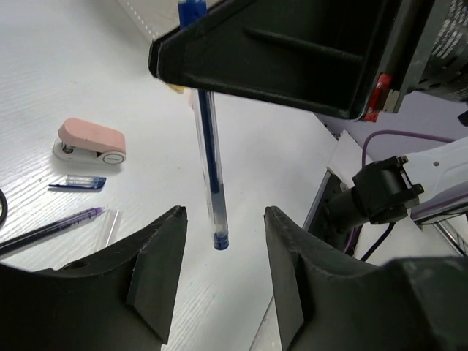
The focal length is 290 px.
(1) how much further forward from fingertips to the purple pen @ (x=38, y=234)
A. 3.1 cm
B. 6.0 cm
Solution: A. 3.1 cm
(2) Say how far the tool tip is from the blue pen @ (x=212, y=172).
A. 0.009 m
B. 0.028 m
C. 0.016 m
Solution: B. 0.028 m
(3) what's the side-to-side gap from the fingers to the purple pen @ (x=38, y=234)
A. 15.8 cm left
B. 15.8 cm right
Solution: A. 15.8 cm left
